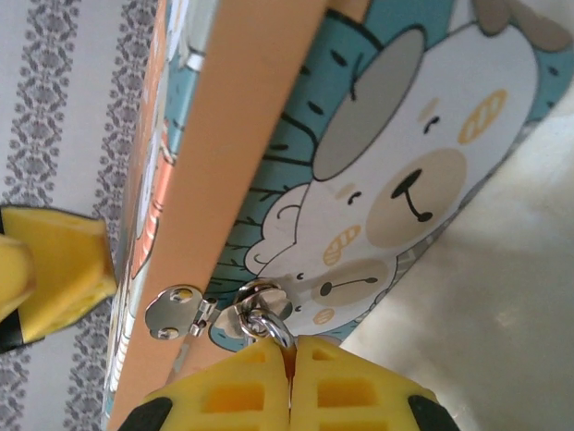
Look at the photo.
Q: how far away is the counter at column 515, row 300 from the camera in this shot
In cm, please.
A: About 7.8cm from the camera.
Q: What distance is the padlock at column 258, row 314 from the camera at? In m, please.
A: It's 0.094m away.
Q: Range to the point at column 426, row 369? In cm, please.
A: 9.6cm or so.
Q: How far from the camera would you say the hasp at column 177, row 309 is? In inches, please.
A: 3.4in.
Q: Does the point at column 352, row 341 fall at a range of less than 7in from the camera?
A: yes
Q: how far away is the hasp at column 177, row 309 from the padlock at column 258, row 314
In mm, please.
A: I'd say 20mm.
